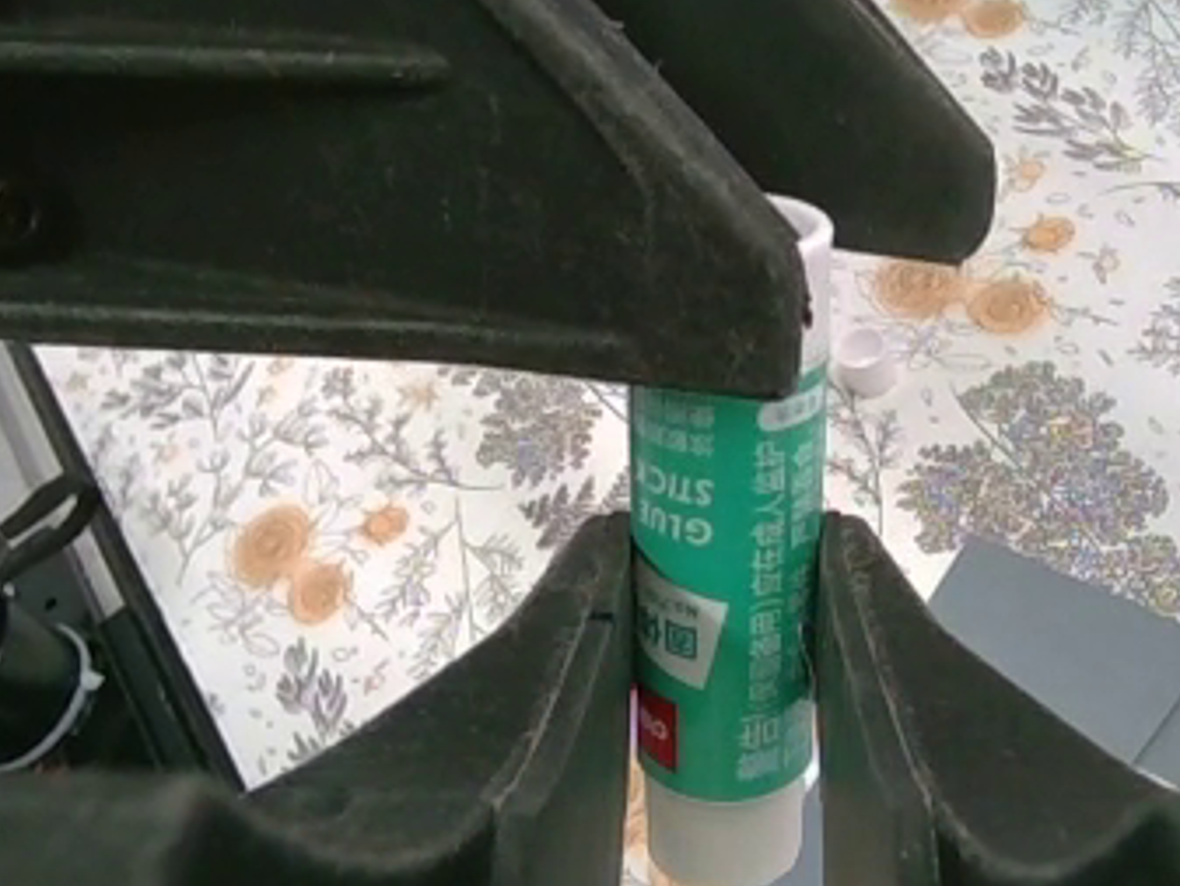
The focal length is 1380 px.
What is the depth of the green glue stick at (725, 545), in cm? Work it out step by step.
Physical size ≈ 1.8 cm
Endpoints: (634, 542), (816, 548)
Size in pixels = √((816 - 634)² + (548 - 542)²) = 182 px
Distance from the camera = focal length · physical size / size in pixels = 1380 · 1.8 / 182 = 13.6 cm
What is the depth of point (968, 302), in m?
0.560
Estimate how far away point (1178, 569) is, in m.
0.465
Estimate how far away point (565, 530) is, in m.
0.555
